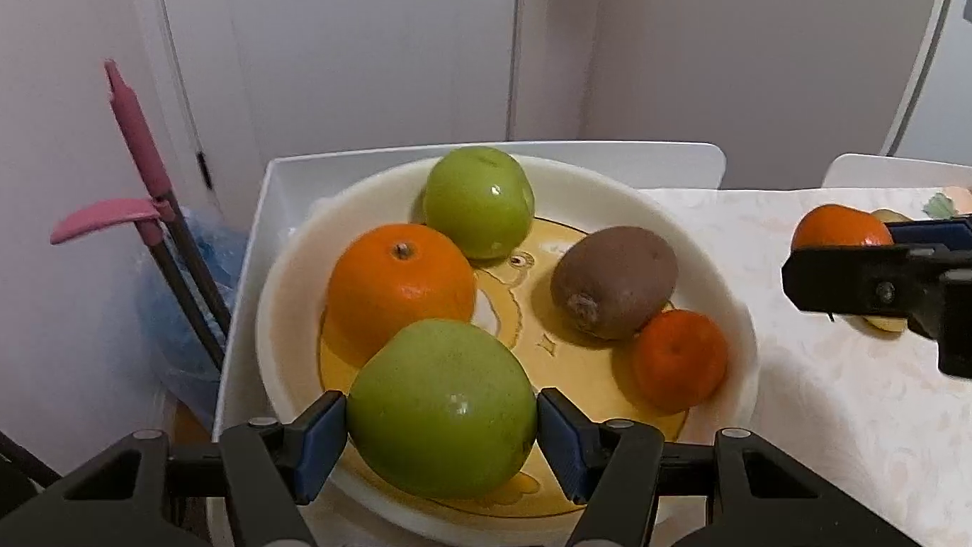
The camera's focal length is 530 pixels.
- Looking through the back of a transparency of this image, is the green apple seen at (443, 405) on the right or left of the brown kiwi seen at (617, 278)? Return JSON.
- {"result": "right"}
- If this were one lens of a stereo pair, which would show the larger disparity between left and right images: the green apple or the brown kiwi? Return JSON.
- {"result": "the green apple"}
- If this photo were mirrored horizontally, would the green apple appear to the left or right of the brown kiwi? Return JSON.
- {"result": "right"}
- Starting a slow upward pan at the bottom of the picture, which would a viewer see before the other: the green apple or the brown kiwi? Return JSON.
- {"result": "the green apple"}
- Someone says the brown kiwi is farther from the camera than the green apple. Are they right? Return JSON.
- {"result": "yes"}
